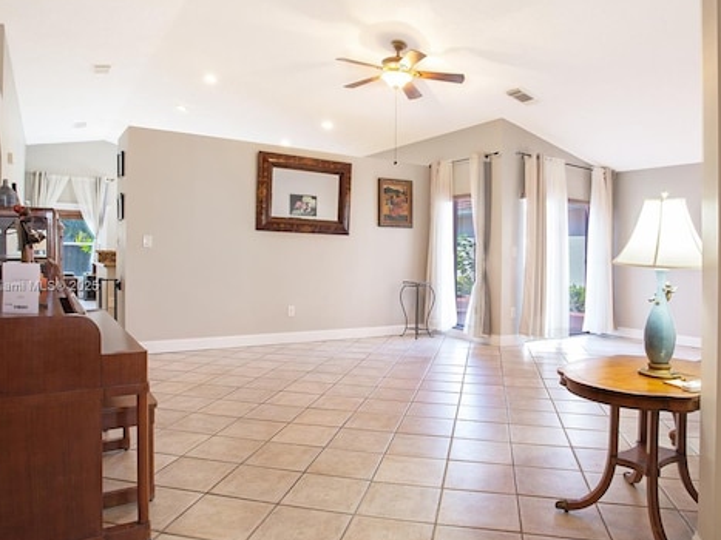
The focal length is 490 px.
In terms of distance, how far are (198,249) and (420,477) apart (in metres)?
3.91

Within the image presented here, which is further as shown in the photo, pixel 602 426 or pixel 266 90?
pixel 266 90

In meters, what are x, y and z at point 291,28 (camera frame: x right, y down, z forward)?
(-0.62, -2.20, 4.59)

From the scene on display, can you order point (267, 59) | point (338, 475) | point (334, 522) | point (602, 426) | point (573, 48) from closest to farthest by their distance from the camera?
point (334, 522)
point (338, 475)
point (602, 426)
point (573, 48)
point (267, 59)

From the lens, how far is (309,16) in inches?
171

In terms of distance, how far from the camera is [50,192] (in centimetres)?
872

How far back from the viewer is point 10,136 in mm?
5479

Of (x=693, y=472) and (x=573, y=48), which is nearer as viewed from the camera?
(x=693, y=472)

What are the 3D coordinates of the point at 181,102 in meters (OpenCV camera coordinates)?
(-2.36, -2.21, 6.73)

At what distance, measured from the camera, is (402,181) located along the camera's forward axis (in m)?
6.56

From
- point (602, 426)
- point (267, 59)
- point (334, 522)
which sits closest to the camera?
point (334, 522)

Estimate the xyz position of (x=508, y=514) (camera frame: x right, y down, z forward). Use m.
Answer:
(0.59, 0.97, 1.85)

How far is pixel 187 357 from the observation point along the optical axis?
494 cm

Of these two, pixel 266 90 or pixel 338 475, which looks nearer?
pixel 338 475

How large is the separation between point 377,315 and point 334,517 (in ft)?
14.9

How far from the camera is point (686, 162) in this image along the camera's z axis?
5.96 m

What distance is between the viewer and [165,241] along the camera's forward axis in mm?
5193

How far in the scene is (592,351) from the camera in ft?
18.1

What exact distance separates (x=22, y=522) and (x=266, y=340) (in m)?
4.19

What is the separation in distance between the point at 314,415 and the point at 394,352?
7.51 feet

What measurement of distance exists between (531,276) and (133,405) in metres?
5.03

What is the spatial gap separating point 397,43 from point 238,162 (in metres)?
2.17

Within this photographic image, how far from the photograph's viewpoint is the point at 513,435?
273cm
